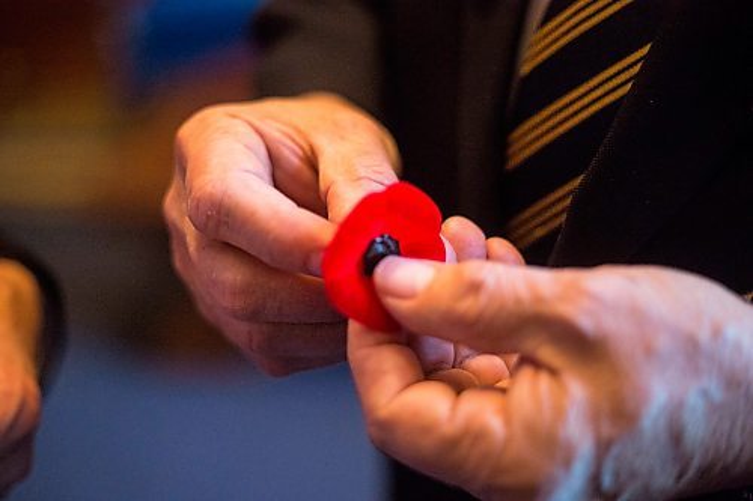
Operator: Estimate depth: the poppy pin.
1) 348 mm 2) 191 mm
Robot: 1) 348 mm
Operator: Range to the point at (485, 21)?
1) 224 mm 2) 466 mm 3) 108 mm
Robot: 2) 466 mm
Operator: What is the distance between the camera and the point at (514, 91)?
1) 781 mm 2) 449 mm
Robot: 2) 449 mm
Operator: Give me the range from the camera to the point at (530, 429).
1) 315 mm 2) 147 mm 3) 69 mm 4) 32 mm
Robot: 1) 315 mm
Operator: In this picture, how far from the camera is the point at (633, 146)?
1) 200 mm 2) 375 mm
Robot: 2) 375 mm
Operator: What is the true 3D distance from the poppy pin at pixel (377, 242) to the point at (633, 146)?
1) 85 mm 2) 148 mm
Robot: 1) 85 mm
